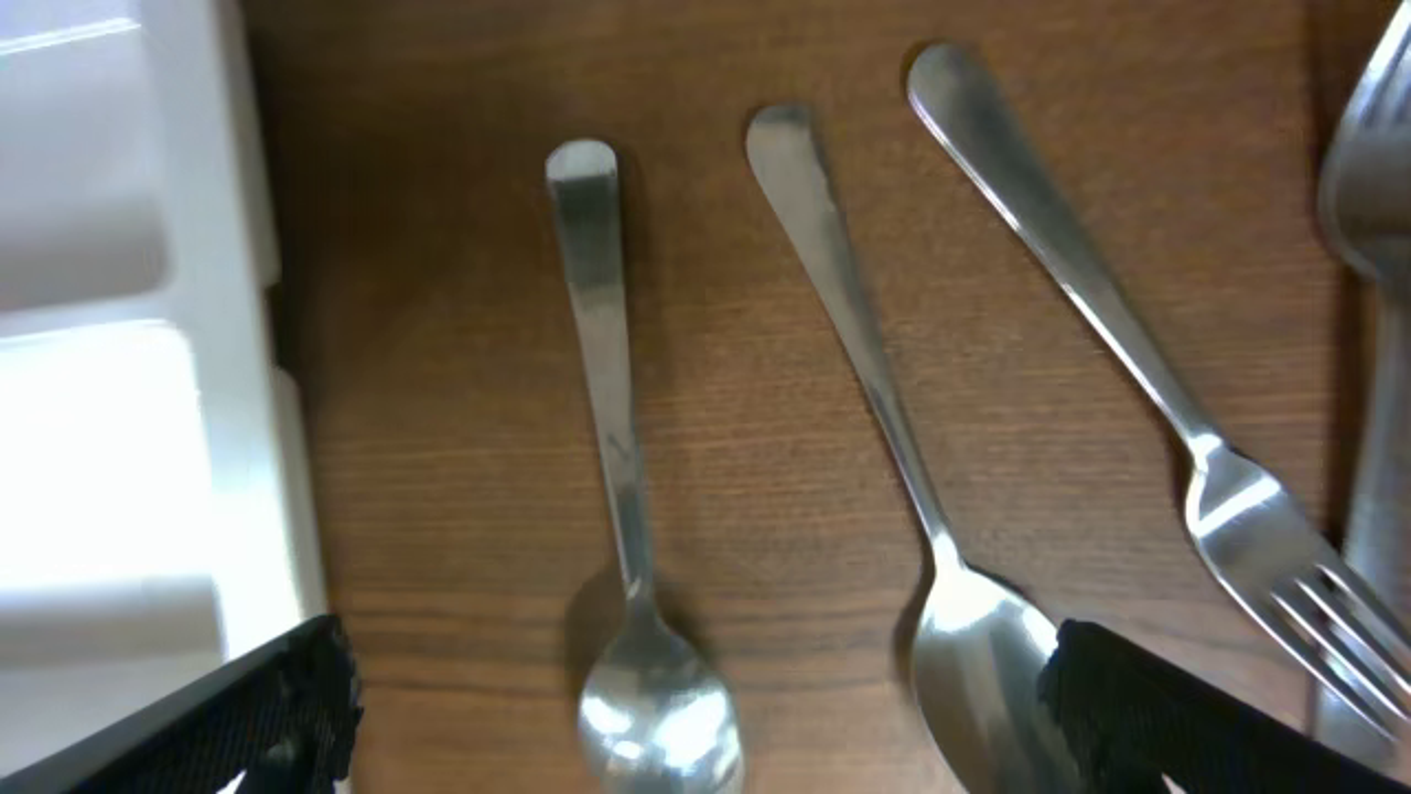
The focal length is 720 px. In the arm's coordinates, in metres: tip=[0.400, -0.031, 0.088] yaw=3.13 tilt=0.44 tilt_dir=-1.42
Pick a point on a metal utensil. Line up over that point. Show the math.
Metal utensil: pixel (658, 731)
Where the gripper would land: (726, 527)
Error right in the image ≈ -0.017 m
Error up in the image ≈ -0.052 m
Image right, in the arm's axes = (cos(yaw), sin(yaw)) = (cos(3.13), sin(3.13)) = (-1.000, 0.012)
Image up, in the arm's axes = (-sin(yaw), cos(yaw)) = (-0.012, -1.000)
Move = error right × image right + error up × image up = -0.017 × (-1.000, 0.012) + (-0.052) × (-0.012, -1.000) = (0.018, 0.052) m
New position = tip + move = (0.400, -0.031) + (0.018, 0.052) = (0.418, 0.021) m
Distance to move = √(0.018² + 0.052²) = 0.055 m
Lined up to begin with (within 0.02 m)? 0.055 ≥ 0.02, so no
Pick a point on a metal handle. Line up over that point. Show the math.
Metal handle: pixel (953, 91)
Where the gripper would land: (726, 527)
Error right in the image ≈ 0.057 m
Error up in the image ≈ 0.114 m
Image right, in the arm's axes = (cos(yaw), sin(yaw)) = (cos(3.13), sin(3.13)) = (-1.000, 0.012)
Image up, in the arm's axes = (-sin(yaw), cos(yaw)) = (-0.012, -1.000)
Move = error right × image right + error up × image up = 0.057 × (-1.000, 0.012) + 0.114 × (-0.012, -1.000) = (-0.058, -0.113) m
New position = tip + move = (0.400, -0.031) + (-0.058, -0.113) = (0.342, -0.144) m
Distance to move = √((-0.058)² + (-0.113)²) = 0.127 m
Lined up to begin with (within 0.02 m)? 0.127 ≥ 0.02, so no
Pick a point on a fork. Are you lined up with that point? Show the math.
Fork: pixel (1282, 572)
Where the gripper would land: (726, 527)
Error right in the image ≈ 0.139 m
Error up in the image ≈ -0.007 m
Image right, in the arm's axes = (cos(yaw), sin(yaw)) = (cos(3.13), sin(3.13)) = (-1.000, 0.012)
Image up, in the arm's axes = (-sin(yaw), cos(yaw)) = (-0.012, -1.000)
Move = error right × image right + error up × image up = 0.139 × (-1.000, 0.012) + (-0.007) × (-0.012, -1.000) = (-0.139, 0.009) m
New position = tip + move = (0.400, -0.031) + (-0.139, 0.009) = (0.261, -0.022) m
Distance to move = √((-0.139)² + 0.009²) = 0.139 m
Lined up (within 0.02 m)? 0.139 ≥ 0.02, so no
